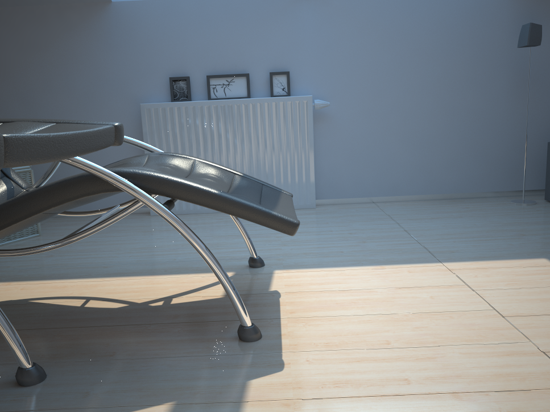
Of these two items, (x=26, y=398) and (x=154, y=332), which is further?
(x=154, y=332)

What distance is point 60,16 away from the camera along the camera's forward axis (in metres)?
3.51

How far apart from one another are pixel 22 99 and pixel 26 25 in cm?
51

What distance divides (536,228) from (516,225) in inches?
4.3

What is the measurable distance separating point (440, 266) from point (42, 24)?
3094 millimetres

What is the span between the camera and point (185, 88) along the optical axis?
356 cm

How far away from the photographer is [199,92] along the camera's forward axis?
3610mm

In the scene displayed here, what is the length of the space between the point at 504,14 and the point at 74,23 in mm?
2992

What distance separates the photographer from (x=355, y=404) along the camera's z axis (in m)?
1.21

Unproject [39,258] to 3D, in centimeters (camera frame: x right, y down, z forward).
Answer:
(-124, 28, 263)

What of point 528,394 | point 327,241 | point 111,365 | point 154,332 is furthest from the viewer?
point 327,241

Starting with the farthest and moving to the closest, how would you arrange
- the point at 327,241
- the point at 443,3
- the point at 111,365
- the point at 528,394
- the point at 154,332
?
the point at 443,3, the point at 327,241, the point at 154,332, the point at 111,365, the point at 528,394

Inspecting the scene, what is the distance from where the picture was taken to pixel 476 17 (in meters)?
3.53

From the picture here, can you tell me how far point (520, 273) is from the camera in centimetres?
208

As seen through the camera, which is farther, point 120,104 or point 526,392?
point 120,104

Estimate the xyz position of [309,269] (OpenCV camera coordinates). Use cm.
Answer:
(15, 28, 225)

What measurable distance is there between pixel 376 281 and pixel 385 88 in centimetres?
197

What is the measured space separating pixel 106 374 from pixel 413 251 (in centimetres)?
158

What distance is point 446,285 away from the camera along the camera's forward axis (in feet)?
6.48

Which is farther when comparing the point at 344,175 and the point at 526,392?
the point at 344,175

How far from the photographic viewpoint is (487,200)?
363 centimetres

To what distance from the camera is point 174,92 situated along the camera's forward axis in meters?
3.57

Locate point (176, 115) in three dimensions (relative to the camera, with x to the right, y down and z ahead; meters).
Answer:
(-0.69, -0.63, 3.52)
